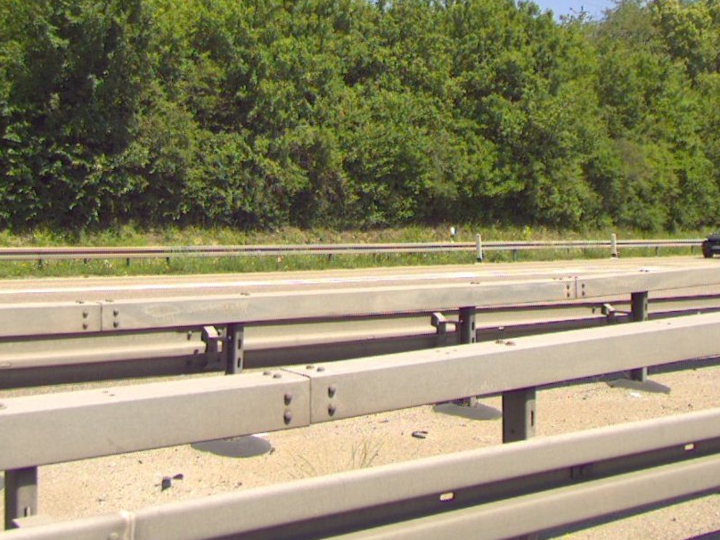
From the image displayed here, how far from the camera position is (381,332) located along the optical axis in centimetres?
662

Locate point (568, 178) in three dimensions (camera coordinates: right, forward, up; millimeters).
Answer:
(10694, 47883, 4683)

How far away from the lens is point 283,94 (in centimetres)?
3441

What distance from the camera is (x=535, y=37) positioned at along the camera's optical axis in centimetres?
4560

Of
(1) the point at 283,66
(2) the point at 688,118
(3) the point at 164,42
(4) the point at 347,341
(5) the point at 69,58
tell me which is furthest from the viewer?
(2) the point at 688,118

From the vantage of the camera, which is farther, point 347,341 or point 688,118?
point 688,118

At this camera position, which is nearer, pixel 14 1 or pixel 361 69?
pixel 14 1

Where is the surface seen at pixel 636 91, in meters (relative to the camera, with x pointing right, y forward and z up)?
(16.78, 56.69, 10.69)

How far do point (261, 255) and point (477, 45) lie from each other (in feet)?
72.2

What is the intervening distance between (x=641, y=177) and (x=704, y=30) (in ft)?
84.8

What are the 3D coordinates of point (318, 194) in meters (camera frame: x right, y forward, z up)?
(-1.68, 34.89, 2.87)

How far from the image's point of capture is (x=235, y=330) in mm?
5716

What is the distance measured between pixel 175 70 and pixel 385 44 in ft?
40.0

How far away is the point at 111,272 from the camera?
22.2 meters

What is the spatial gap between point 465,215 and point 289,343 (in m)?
36.8

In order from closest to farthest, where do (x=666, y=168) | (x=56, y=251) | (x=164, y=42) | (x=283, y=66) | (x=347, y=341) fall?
(x=347, y=341)
(x=56, y=251)
(x=164, y=42)
(x=283, y=66)
(x=666, y=168)

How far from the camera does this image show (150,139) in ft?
94.0

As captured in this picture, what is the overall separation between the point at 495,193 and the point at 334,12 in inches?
502

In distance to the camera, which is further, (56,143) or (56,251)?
(56,143)

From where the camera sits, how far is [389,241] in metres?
31.2

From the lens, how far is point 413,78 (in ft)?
136

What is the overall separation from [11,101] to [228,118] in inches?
364

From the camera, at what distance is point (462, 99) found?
140ft
